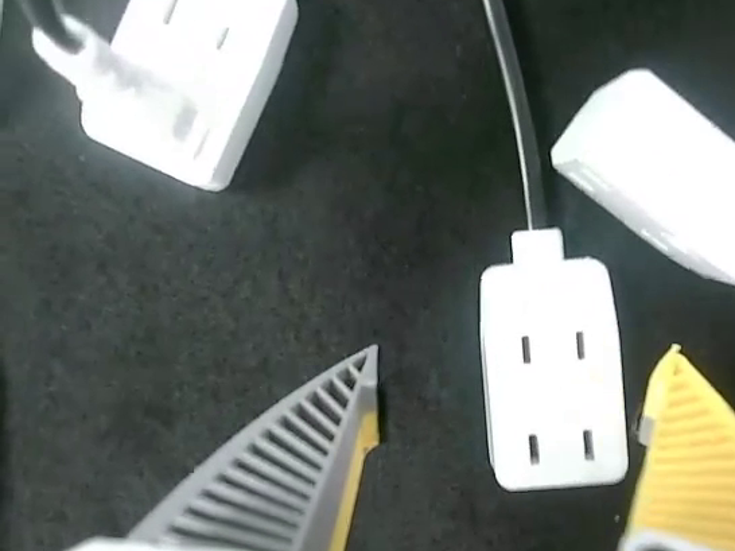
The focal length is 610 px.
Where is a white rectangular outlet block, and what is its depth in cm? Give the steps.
Pixel: (552, 387)
Edge pixels: (541, 230), (561, 488)
Apparent size = √((561 - 541)² + (488 - 230)²) = 259 px
Actual size ≈ 5.3 cm
Distance = focal length × actual size / apparent size = 610 × 5.3 / 259 = 12.5 cm
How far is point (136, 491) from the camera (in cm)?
15.7
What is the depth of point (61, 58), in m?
0.096
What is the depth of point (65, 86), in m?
0.149
